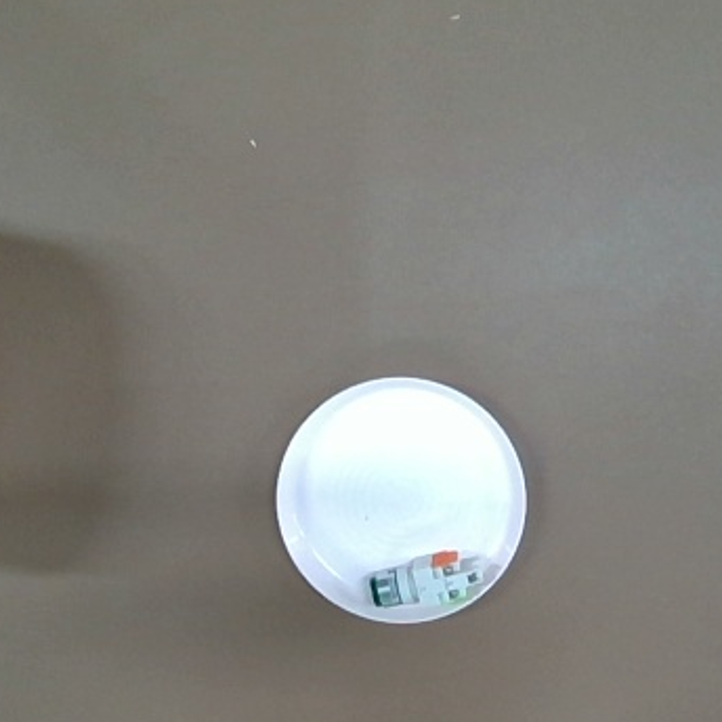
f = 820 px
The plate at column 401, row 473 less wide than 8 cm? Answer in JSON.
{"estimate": false}
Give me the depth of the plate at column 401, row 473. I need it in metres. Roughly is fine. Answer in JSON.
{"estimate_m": 0.61}
